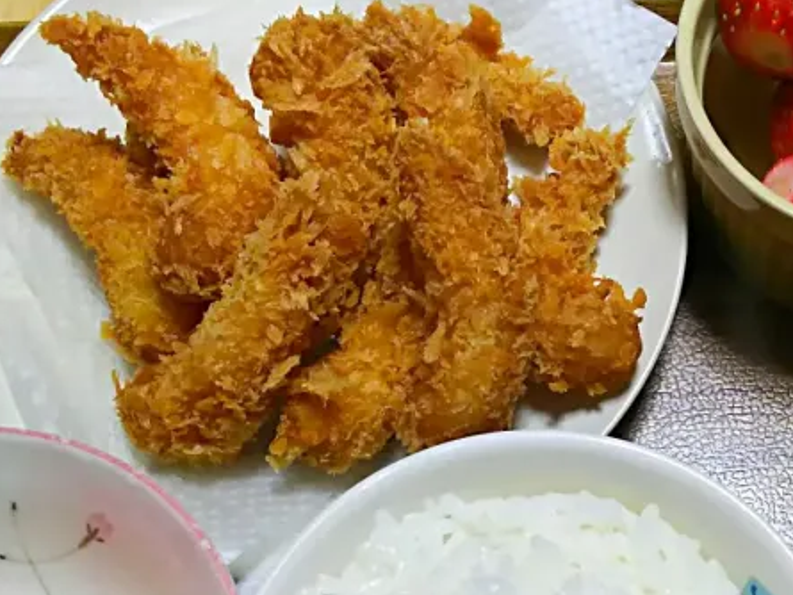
1. If you measured the fried shrimp at (282, 250) with a tape, what would you get along its longest side, in cm?
roughly 9.2 cm
2. Estimate the camera's range to the fried shrimp at (282, 250). I need it in cm.
roughly 28.4 cm
3. Judging by the image, how wide do you think the fried shrimp at (282, 250) is, in cm?
roughly 2.3 cm
